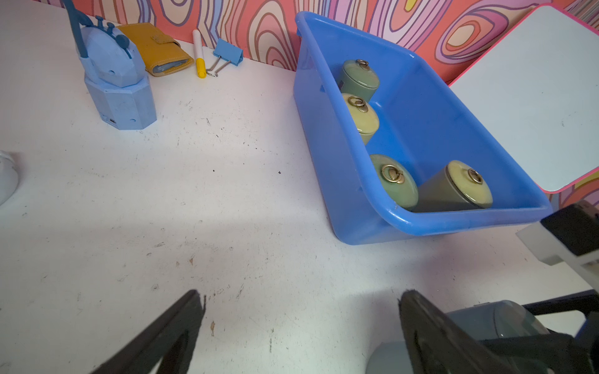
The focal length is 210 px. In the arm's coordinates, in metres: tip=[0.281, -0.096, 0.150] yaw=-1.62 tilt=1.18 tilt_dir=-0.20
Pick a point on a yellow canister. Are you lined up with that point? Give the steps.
Yellow canister: at (362, 113)
Spot straight below the gripper: (251, 335)
Error right in the picture ~ 0.106 m
Error up in the picture ~ 0.241 m
Picture right, in the arm's axes = (cos(yaw), sin(yaw)) = (cos(-1.62), sin(-1.62)) = (-0.049, -0.999)
Picture up, in the arm's axes = (-sin(yaw), cos(yaw)) = (0.999, -0.049)
Move = error right * picture right + error up * picture up = 0.106 * (-0.049, -0.999) + 0.241 * (0.999, -0.049) = (0.236, -0.118) m
Goal = tip + move = (0.281, -0.096) + (0.236, -0.118) = (0.517, -0.214) m
Length of the move = sqrt(0.236**2 + (-0.118)**2) = 0.264 m
Lined up (within 0.02 m)? 0.264 >= 0.02, so no
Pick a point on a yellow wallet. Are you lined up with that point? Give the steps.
Yellow wallet: at (165, 57)
Spot straight below the gripper: (251, 335)
Error right in the picture ~ -0.194 m
Error up in the picture ~ 0.342 m
Picture right, in the arm's axes = (cos(yaw), sin(yaw)) = (cos(-1.62), sin(-1.62)) = (-0.049, -0.999)
Picture up, in the arm's axes = (-sin(yaw), cos(yaw)) = (0.999, -0.049)
Move = error right * picture right + error up * picture up = -0.194 * (-0.049, -0.999) + 0.342 * (0.999, -0.049) = (0.351, 0.177) m
Goal = tip + move = (0.281, -0.096) + (0.351, 0.177) = (0.632, 0.081) m
Length of the move = sqrt(0.351**2 + 0.177**2) = 0.393 m
Lined up (within 0.02 m)? 0.393 >= 0.02, so no
